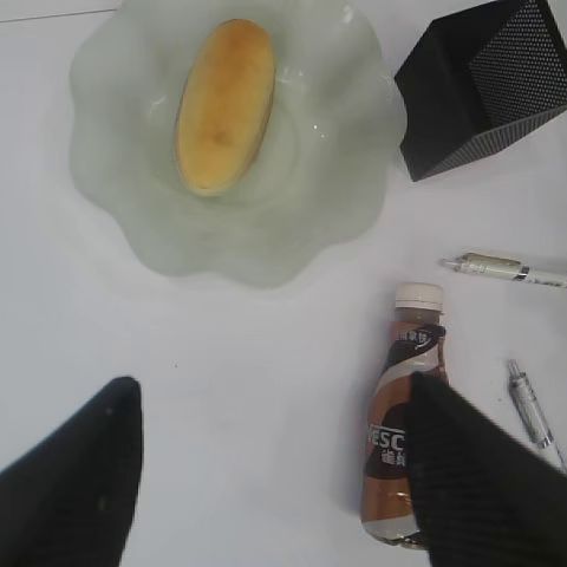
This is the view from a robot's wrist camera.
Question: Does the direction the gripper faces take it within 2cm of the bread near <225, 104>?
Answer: No

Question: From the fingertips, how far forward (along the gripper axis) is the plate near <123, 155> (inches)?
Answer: I'd say 11.6in.

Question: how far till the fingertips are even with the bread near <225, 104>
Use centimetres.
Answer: 27.1cm more.

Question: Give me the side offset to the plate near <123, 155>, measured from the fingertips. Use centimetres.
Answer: It comes to 10.0cm left.

